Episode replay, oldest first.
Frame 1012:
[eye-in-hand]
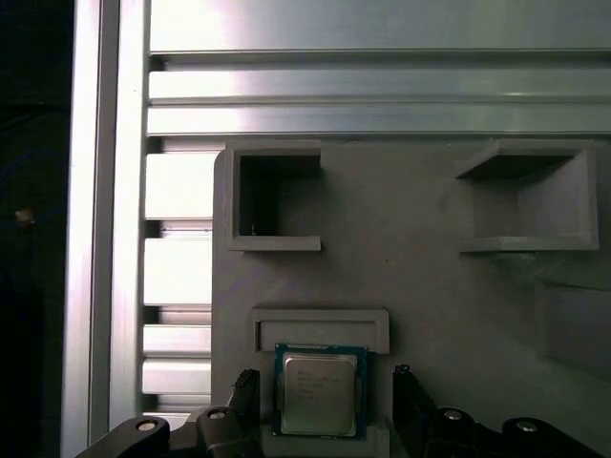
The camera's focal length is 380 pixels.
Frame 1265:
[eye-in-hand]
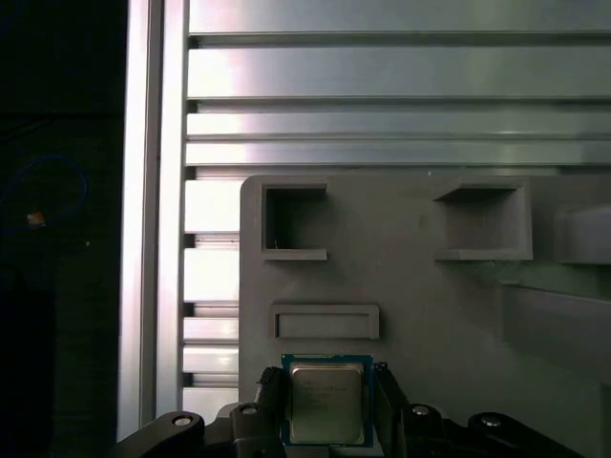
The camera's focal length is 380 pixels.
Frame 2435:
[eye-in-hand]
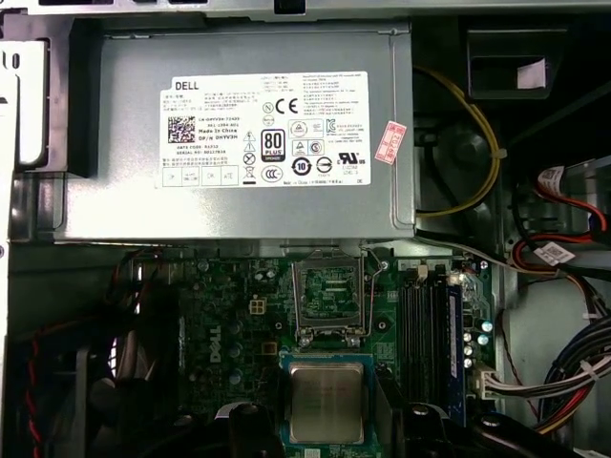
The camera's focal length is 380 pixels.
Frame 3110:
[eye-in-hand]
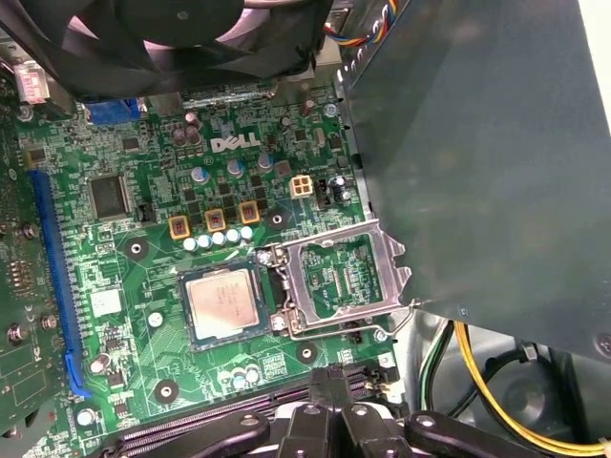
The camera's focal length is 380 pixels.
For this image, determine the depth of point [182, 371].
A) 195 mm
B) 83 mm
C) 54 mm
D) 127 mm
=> A
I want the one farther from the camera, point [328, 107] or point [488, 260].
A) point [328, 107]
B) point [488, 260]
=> A
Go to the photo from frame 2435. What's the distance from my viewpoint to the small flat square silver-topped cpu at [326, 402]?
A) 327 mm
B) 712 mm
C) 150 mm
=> C
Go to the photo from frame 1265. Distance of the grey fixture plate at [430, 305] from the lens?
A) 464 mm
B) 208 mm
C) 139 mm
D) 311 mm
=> B
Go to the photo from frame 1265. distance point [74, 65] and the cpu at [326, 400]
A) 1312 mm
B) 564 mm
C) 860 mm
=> A
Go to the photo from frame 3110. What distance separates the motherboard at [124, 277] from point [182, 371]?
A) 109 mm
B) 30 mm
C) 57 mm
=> C
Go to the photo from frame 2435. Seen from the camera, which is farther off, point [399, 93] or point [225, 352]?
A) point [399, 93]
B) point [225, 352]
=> B
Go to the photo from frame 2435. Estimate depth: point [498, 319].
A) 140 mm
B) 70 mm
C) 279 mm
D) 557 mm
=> C
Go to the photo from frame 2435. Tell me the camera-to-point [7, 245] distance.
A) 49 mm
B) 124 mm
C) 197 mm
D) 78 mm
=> B
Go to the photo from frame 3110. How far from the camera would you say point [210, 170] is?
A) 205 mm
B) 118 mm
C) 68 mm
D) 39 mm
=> A
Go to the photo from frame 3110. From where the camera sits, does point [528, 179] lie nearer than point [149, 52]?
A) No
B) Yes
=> B
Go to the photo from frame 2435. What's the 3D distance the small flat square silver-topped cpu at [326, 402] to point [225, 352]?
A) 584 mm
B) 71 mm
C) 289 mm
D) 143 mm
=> D
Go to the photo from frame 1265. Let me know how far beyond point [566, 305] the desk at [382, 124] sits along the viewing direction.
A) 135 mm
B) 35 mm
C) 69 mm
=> C
